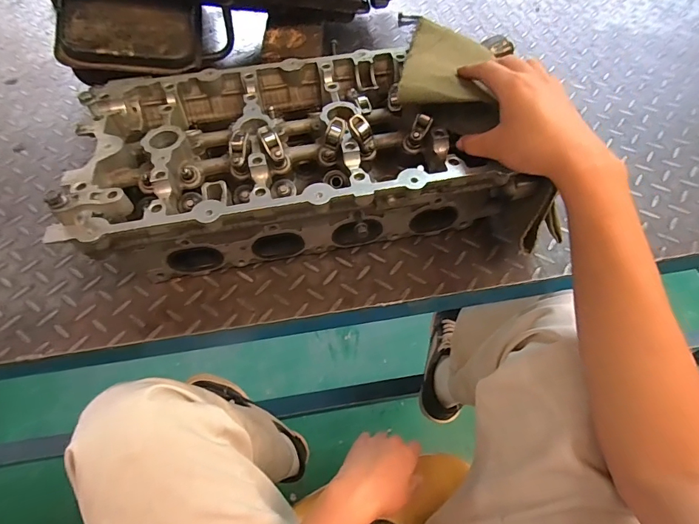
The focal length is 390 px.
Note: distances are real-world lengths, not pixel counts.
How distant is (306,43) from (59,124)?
0.404m

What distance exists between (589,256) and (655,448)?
0.452 feet

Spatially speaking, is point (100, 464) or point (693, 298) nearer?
point (100, 464)

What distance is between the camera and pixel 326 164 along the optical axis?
1.357 ft

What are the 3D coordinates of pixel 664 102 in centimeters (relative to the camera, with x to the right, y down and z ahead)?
(49.7, -25.2, 62.1)

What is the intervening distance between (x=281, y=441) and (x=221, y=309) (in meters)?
0.323

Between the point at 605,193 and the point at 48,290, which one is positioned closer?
the point at 605,193

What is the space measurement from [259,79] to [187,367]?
0.861 metres

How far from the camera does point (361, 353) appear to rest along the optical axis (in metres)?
1.103

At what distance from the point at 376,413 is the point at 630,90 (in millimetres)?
862

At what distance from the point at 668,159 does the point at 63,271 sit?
2.641 feet

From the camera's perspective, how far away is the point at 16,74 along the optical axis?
682 millimetres

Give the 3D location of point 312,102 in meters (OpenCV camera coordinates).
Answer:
(-0.046, -0.202, 0.498)

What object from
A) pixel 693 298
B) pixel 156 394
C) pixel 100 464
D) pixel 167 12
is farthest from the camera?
pixel 693 298

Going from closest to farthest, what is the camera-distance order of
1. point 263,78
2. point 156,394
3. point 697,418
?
point 697,418 < point 156,394 < point 263,78

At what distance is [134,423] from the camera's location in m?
0.345

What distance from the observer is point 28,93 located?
25.62 inches

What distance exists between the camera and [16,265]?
47.2cm

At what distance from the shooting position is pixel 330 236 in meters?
0.454

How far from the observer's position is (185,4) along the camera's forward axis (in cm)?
64.3

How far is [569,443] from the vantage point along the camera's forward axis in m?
0.323

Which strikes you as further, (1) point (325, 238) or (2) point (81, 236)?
(1) point (325, 238)

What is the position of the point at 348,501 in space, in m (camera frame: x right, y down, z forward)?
(-0.001, 0.218, 0.359)
